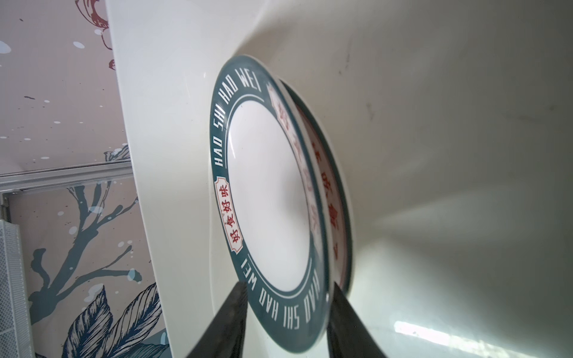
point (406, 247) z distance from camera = 3.6 inches
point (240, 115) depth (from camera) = 5.9 inches
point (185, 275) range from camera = 8.3 inches
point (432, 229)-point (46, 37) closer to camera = point (432, 229)
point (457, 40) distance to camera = 2.5 inches
